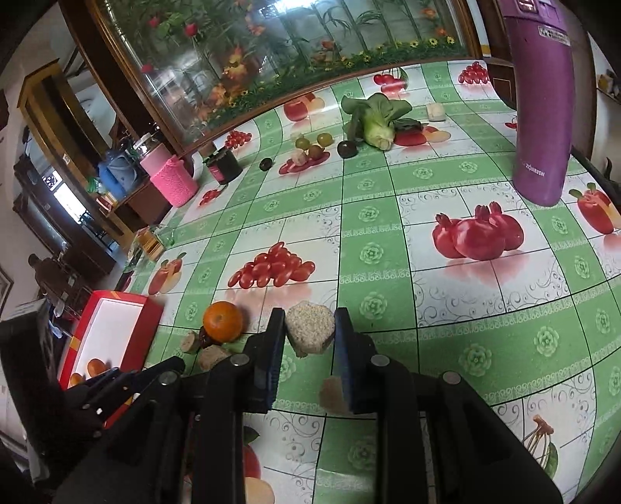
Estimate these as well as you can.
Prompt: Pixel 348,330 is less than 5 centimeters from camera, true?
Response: No.

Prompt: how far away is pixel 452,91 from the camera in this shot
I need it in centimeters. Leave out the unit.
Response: 31.9

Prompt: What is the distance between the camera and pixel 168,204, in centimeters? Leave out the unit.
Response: 53.2

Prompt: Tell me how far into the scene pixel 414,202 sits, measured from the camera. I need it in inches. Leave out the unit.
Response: 8.3

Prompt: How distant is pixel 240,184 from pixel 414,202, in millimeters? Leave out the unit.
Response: 303

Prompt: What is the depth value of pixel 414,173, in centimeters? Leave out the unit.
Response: 23.7

